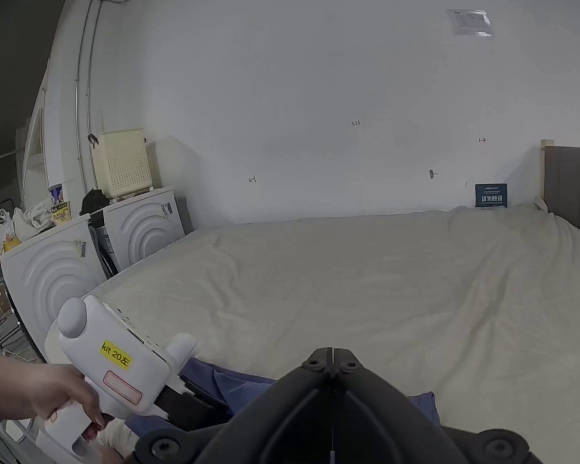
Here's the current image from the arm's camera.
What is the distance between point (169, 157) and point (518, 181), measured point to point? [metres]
2.230
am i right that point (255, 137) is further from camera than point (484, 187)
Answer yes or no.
Yes
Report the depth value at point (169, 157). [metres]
1.677
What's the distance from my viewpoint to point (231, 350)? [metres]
0.410
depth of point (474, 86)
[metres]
0.759
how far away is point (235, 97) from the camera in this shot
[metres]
1.303
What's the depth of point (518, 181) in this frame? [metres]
0.787
